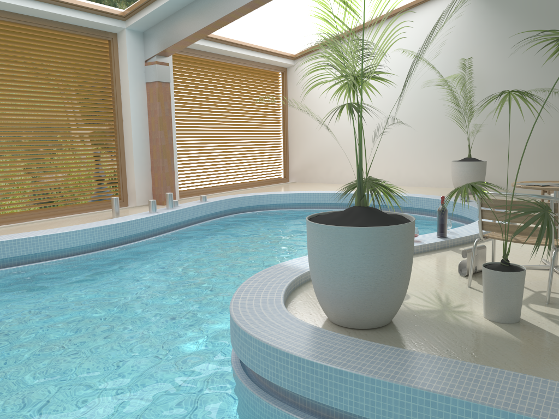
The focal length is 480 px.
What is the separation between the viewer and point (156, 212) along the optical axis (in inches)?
290

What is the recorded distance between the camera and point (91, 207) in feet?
26.6

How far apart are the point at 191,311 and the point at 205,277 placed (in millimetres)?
1013

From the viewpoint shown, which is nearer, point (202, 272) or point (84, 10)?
point (202, 272)

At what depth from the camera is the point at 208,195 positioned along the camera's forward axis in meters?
10.1

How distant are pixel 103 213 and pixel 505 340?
677 centimetres

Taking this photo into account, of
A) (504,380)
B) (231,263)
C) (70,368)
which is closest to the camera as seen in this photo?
(504,380)

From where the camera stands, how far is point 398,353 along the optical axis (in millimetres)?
2366

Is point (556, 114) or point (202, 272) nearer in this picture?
point (202, 272)

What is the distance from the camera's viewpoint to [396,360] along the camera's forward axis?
7.54ft

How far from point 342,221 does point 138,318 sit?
1.95 metres

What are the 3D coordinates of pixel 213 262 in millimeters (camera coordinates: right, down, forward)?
(-770, 611, 5618)

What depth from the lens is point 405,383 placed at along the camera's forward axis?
208 cm

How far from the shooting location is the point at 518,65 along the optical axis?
9.71 m

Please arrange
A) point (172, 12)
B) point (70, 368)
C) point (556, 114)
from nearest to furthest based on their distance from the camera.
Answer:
point (70, 368), point (172, 12), point (556, 114)

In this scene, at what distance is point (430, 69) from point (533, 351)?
920 centimetres

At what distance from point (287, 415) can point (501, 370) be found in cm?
105

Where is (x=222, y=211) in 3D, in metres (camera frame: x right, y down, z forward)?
(-1.05, 0.04, 9.03)

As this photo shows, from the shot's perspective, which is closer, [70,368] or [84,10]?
[70,368]

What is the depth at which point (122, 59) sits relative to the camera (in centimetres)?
834

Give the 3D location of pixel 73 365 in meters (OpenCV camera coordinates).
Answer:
(-1.30, 0.99, 3.06)

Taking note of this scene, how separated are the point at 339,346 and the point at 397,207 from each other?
6938mm

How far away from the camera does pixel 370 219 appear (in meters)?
2.82
